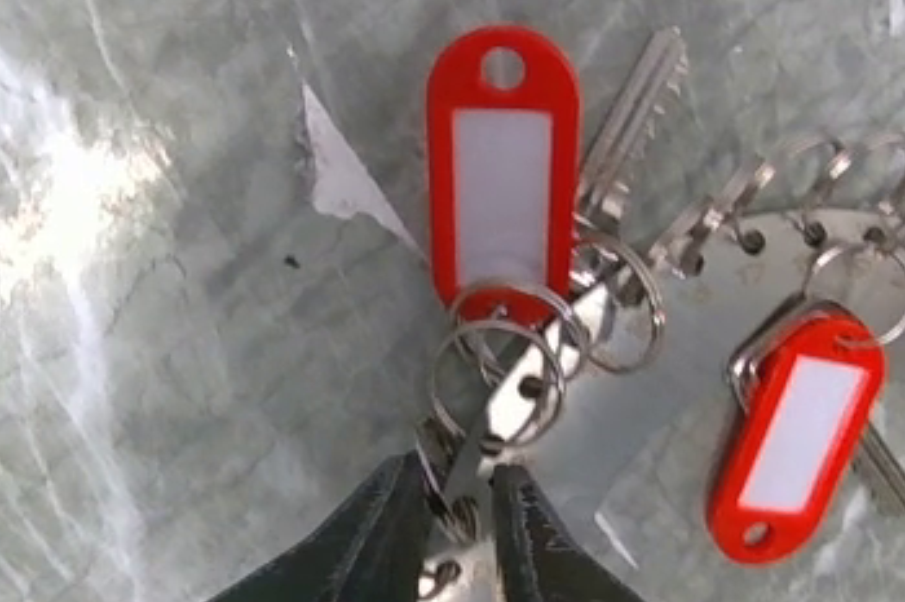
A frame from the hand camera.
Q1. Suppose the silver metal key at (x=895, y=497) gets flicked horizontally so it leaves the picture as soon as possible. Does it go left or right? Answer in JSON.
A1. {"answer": "right"}

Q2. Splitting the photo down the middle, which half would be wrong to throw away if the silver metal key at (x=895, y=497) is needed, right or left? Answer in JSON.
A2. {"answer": "right"}

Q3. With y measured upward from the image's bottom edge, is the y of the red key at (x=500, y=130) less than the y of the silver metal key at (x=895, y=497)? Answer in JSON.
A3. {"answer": "no"}

